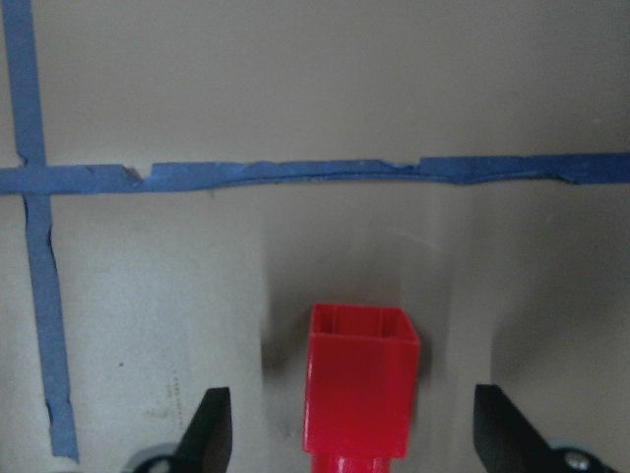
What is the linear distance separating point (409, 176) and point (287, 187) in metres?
0.04

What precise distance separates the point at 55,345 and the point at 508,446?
15.4cm

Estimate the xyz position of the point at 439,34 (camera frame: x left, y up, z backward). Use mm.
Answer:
(-39, 64, -146)

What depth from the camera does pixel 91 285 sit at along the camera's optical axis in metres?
0.16

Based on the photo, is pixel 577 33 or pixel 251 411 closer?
pixel 577 33

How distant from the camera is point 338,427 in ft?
0.44

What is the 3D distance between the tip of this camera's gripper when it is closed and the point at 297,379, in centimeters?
2.0

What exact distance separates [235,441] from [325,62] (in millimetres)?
138

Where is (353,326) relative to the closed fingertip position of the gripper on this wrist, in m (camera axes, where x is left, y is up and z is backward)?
(0.000, 0.028, 0.008)

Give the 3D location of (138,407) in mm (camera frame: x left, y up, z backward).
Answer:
(66, -63, -169)

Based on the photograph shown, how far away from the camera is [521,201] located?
0.501 ft

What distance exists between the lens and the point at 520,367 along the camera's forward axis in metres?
0.16

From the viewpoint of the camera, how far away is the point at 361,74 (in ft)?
0.49

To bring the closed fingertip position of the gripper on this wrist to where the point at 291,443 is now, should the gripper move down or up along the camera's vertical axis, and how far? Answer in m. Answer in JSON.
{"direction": "down", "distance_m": 0.019}

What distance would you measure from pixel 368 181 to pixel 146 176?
75mm

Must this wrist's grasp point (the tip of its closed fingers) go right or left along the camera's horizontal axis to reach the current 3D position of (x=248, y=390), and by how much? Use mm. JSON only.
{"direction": "left", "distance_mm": 37}

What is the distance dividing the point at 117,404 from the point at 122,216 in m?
0.07

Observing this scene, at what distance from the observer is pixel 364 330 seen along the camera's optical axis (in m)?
0.15

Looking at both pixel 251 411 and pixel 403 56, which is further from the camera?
pixel 251 411

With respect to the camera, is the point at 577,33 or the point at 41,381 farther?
the point at 41,381

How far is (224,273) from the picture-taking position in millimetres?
160

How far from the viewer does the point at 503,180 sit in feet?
0.50

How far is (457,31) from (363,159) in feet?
0.16

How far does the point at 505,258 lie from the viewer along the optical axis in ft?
0.51

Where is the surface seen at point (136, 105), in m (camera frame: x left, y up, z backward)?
(0.060, 0.043, -0.152)
